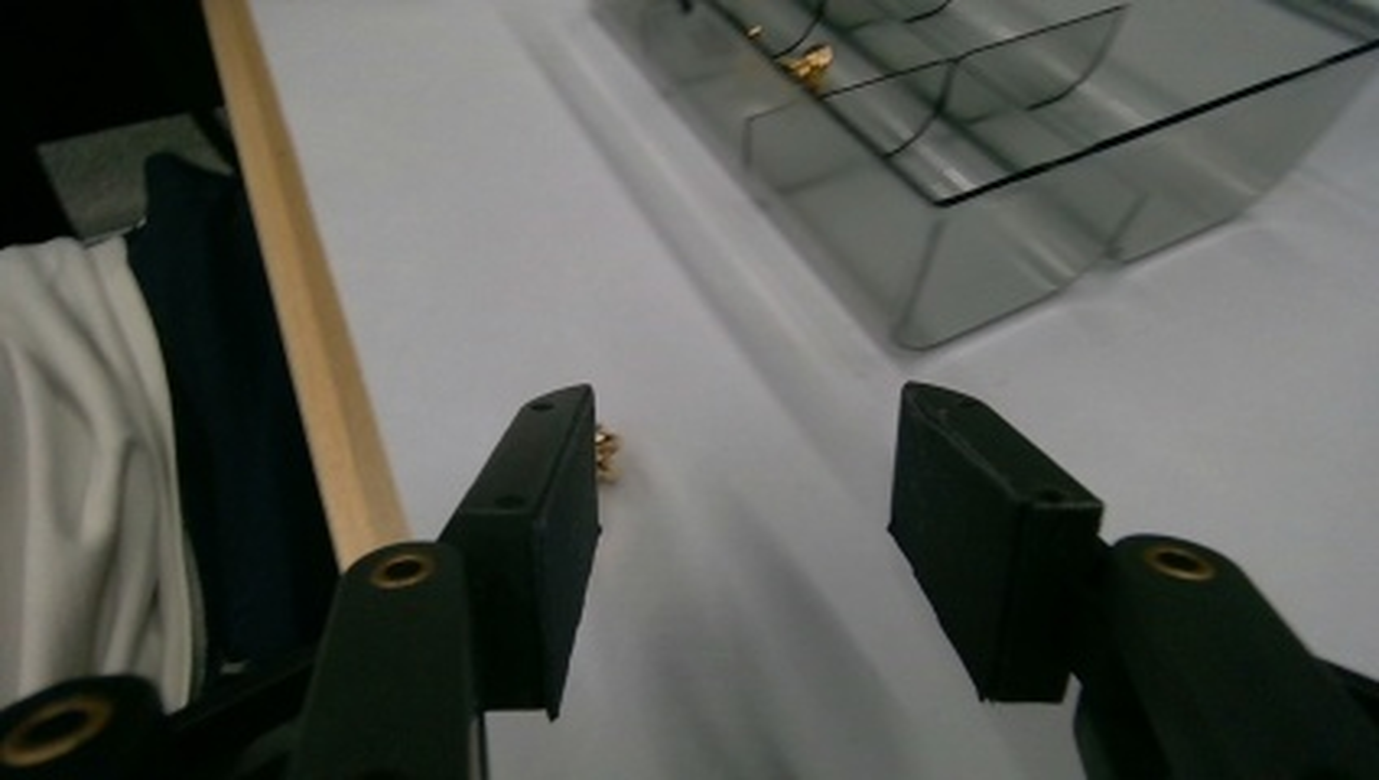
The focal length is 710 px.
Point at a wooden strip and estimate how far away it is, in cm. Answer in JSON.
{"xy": [365, 518], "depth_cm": 13.4}
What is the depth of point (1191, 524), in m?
0.130
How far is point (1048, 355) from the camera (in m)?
0.154
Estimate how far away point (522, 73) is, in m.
0.225
